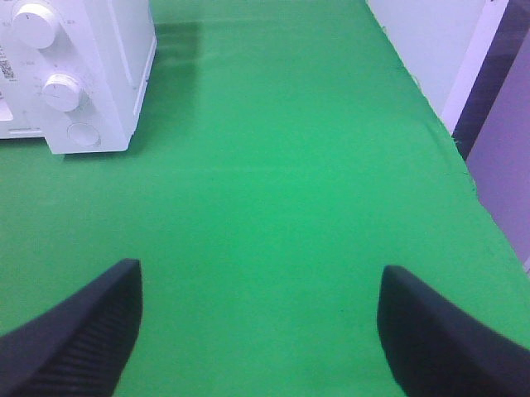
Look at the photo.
1. Does a leftward translation of the gripper move it away from the round button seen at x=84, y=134? (yes/no)
no
2. Which way does the knob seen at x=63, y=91 need to move, left or right, to be horizontally centred in the photo?
right
3. moving the gripper 49 cm forward: do the fingertips end up past the round button? (yes/no)
yes
